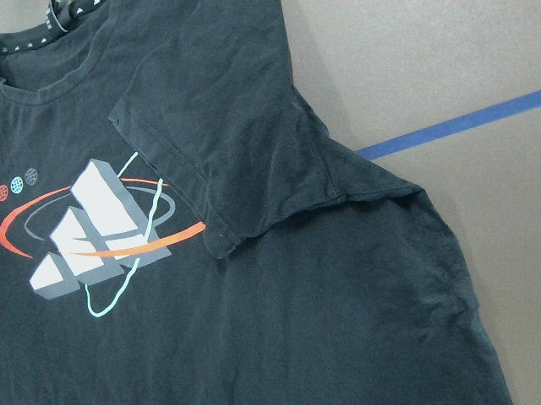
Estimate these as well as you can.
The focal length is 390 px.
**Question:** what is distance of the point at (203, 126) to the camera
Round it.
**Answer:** roughly 32 centimetres

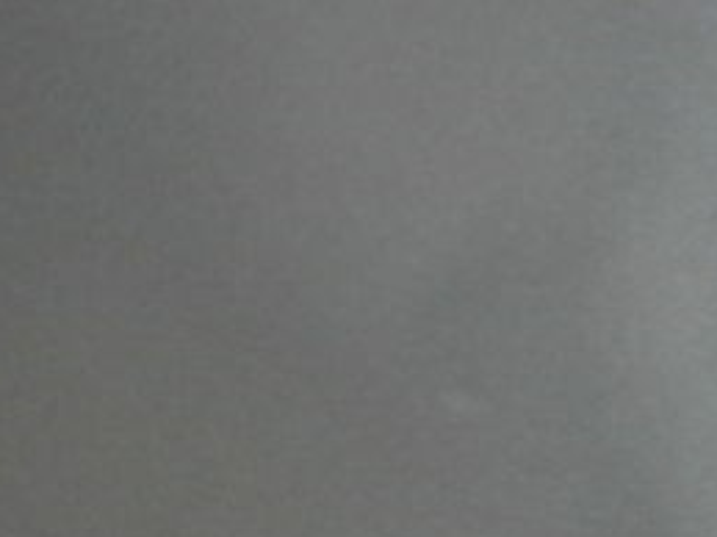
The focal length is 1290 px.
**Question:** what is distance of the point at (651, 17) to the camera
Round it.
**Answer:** roughly 17 centimetres

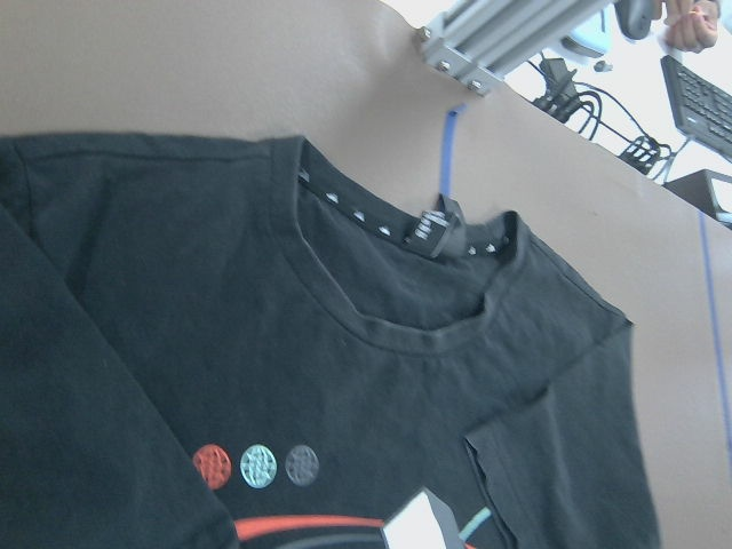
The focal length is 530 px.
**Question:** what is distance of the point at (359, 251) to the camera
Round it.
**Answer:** roughly 32 centimetres

